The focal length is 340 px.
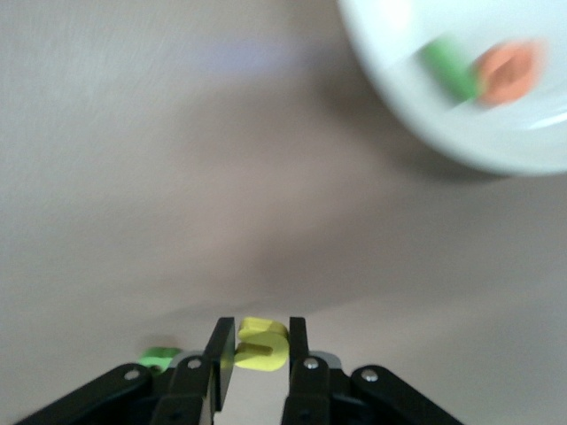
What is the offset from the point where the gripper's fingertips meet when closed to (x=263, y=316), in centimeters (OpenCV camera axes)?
(-0.2, -0.1, 3.1)

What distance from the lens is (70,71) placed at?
14.4 centimetres

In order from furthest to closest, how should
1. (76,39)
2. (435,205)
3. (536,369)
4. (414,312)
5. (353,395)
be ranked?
(536,369)
(414,312)
(435,205)
(76,39)
(353,395)

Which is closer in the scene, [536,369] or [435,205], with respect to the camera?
[435,205]

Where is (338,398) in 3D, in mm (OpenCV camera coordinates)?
(17, 58, 106)

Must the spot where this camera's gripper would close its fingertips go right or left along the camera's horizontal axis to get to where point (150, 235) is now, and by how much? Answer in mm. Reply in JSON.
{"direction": "left", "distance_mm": 58}

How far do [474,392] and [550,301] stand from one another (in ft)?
0.257

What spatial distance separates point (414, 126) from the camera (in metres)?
0.163

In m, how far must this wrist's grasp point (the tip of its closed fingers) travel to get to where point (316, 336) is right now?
0.050

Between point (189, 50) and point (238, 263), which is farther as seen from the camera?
point (238, 263)

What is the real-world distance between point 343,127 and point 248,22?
0.200 feet

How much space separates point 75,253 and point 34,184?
1.51 inches

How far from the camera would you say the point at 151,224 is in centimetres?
17.1

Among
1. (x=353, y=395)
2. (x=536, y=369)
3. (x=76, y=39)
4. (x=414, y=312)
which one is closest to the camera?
(x=353, y=395)

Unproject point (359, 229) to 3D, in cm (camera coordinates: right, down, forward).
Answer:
(3.9, 0.8, 18.0)

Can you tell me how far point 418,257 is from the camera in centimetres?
18.9

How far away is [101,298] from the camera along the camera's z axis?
18.3 centimetres

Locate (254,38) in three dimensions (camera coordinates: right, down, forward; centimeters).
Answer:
(-1.3, -7.5, 14.5)

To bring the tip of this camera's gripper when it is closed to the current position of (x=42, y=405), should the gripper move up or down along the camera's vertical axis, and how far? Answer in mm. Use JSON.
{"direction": "down", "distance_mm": 56}

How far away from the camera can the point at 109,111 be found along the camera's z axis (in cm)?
15.1

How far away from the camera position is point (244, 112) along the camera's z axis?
155mm

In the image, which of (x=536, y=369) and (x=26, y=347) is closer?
(x=26, y=347)

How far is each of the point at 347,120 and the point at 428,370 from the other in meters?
0.168

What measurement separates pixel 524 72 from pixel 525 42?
0.043ft

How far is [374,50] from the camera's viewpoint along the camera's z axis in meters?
0.125

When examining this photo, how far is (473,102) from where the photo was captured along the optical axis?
0.501 feet

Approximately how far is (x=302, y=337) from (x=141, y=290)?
0.096 m
